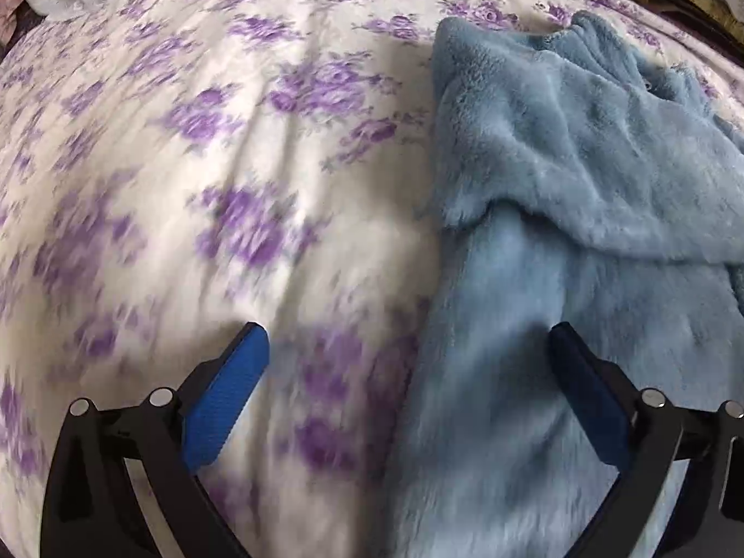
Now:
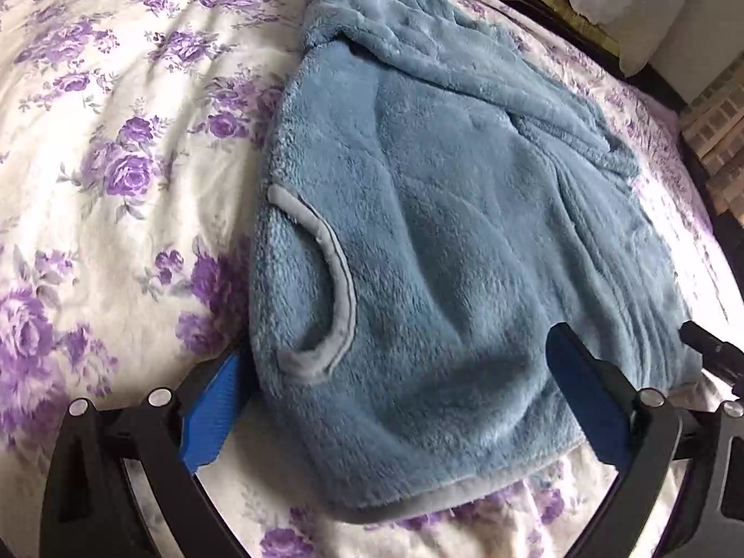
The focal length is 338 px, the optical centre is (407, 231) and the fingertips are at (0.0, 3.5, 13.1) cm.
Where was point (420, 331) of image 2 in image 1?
out of view
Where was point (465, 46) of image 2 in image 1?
[680, 154]
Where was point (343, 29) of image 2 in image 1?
[513, 199]
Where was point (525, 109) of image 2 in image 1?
out of view
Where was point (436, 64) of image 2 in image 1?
[654, 231]
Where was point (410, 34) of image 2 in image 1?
[608, 150]
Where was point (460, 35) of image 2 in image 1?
[667, 126]
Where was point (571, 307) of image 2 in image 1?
out of view
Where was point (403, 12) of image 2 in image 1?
[586, 89]
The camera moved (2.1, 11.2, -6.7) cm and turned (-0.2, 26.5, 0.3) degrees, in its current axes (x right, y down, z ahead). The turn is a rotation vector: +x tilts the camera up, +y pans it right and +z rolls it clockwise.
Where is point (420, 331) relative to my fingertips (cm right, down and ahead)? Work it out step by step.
Match in image 1: out of view, so can't triangulate
Estimated depth ≈ 10.5 cm
Right of the camera = (x - centre x) * depth / focal length = (420 - 407) * 10.5 / 338 = 0.4 cm
Down from the camera = (y - centre y) * depth / focal length = (331 - 231) * 10.5 / 338 = 3.1 cm
From the fingertips = (right, down, depth) - fingertips = (0.4, 3.1, 10.5) - (0.0, 3.5, 13.1) = (0.4, -0.4, -2.6) cm
Between the fingers? yes
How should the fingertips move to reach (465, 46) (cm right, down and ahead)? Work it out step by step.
Match in image 1: (680, 154)
Lens distortion: too large to triangulate
Estimated depth ≈ 25.3 cm
Right of the camera ≈ 5.0 cm
Down from the camera ≈ -15.6 cm
From the fingertips = (right, down, depth) - fingertips = (5.0, -15.6, 25.3) - (0.0, 3.5, 13.1) = (5.0, -19.1, 12.2) cm
Between the fingers? no
